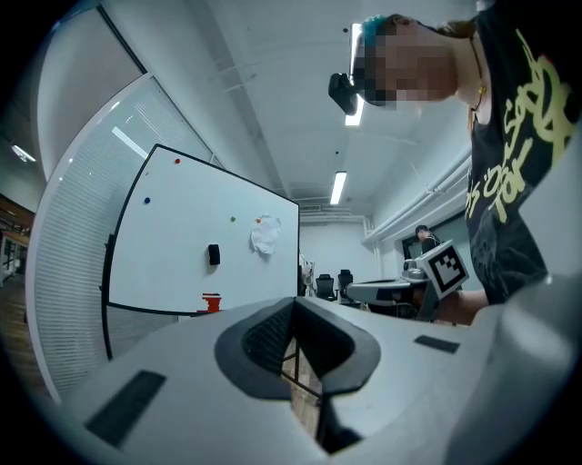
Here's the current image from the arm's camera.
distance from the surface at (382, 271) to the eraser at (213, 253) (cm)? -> 374.7 cm
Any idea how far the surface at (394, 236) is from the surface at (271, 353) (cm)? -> 384.6 cm
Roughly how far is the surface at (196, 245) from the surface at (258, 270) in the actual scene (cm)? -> 40.6 cm
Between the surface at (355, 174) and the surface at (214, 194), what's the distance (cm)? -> 345.1 cm
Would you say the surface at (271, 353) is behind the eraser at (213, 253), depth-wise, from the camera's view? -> no
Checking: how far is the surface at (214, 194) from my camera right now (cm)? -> 79.0 cm
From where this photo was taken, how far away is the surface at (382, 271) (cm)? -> 309.8 cm
